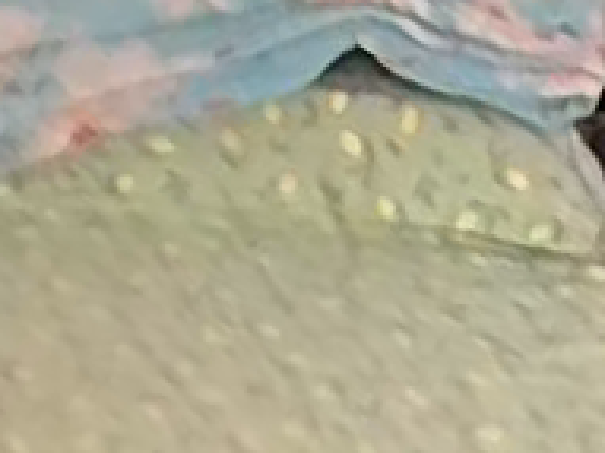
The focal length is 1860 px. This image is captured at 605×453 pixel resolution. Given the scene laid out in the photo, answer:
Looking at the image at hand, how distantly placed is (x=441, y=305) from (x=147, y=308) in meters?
0.279

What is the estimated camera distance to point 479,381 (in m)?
1.621

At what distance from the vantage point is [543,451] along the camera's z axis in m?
1.537

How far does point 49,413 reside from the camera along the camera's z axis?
1512 mm

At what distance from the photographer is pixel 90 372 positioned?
1.574 meters

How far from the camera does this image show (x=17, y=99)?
174.3 cm

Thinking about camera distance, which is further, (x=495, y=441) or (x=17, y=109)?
(x=17, y=109)

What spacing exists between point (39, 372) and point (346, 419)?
26.0 centimetres

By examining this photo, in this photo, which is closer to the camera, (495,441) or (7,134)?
(495,441)

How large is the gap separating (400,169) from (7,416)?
1.578 ft

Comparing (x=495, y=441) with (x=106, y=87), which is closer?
(x=495, y=441)

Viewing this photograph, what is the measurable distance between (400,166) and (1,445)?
512 millimetres

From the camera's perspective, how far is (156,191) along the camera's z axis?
188.1 centimetres

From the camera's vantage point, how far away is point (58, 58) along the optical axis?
173.2cm

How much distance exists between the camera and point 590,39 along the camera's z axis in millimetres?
1697

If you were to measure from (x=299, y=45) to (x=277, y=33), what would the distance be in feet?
0.078

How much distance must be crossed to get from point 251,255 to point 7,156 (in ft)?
0.824

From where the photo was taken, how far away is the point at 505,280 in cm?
177.3

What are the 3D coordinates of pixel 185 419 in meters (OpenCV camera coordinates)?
(-0.095, 0.157, 1.513)

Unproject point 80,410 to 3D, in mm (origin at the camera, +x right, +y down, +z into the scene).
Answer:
(-180, 149, 1516)

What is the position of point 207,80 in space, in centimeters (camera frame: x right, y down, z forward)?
(-8.8, -13.5, 172.0)
